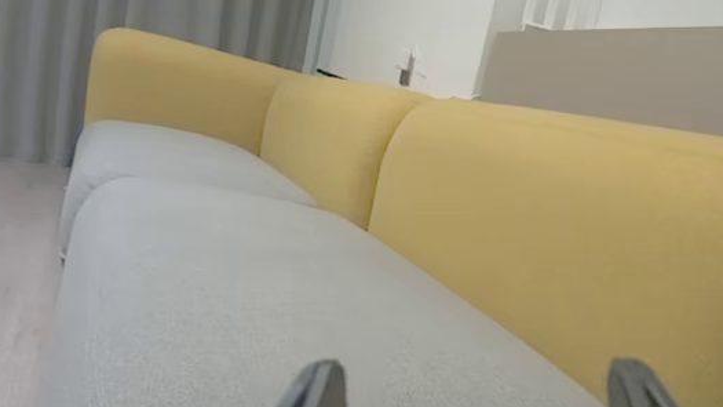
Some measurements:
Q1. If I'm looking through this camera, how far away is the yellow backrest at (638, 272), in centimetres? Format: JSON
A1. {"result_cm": 78.5}

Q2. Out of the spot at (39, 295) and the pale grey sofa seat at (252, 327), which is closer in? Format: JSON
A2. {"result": "pale grey sofa seat at (252, 327)"}

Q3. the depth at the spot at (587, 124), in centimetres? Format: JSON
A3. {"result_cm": 104.8}

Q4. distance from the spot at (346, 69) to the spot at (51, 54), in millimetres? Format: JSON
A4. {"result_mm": 1343}

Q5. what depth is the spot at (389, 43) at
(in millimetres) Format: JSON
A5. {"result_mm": 2594}

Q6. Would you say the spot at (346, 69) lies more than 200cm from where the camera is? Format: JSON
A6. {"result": true}

